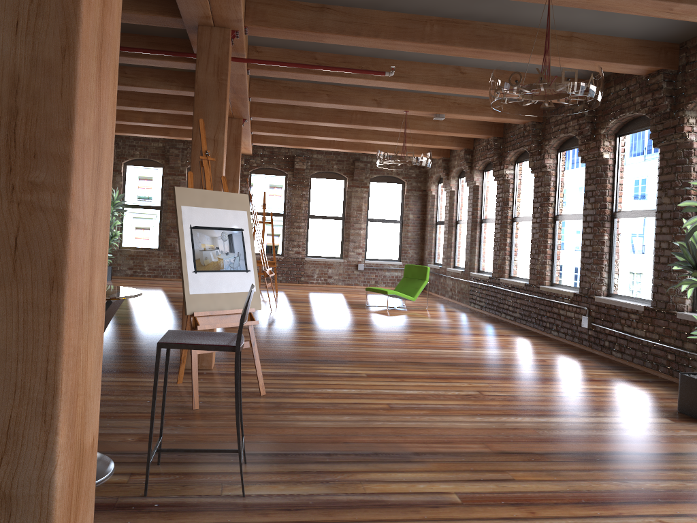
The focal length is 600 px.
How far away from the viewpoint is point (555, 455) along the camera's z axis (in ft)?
12.0

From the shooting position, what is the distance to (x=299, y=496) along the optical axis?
2.90 m

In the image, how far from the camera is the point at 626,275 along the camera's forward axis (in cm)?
712

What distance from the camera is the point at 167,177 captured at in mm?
14296

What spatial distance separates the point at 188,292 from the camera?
14.2 ft

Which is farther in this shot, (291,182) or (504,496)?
(291,182)

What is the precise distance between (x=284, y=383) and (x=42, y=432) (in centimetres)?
410

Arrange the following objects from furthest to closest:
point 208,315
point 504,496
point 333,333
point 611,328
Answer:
point 333,333 > point 611,328 > point 208,315 > point 504,496

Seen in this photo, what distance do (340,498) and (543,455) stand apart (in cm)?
142

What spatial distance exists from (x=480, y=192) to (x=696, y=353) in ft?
21.2

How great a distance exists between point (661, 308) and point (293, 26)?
15.3ft

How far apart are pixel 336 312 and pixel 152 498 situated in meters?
7.22

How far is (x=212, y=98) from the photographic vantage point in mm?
5416

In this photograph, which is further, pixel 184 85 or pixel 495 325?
pixel 495 325

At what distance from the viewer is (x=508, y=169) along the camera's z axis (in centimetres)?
1036

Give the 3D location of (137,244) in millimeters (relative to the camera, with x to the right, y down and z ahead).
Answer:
(-5031, 250, 14353)

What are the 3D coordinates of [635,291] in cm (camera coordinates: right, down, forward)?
(330, 66, 694)

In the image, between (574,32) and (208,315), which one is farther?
(574,32)

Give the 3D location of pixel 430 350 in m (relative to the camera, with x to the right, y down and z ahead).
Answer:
(0.95, 1.35, 6.96)

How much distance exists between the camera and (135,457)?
10.8ft

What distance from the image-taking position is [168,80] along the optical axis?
322 inches

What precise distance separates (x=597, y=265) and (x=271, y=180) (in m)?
9.04

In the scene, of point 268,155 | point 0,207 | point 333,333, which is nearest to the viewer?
point 0,207
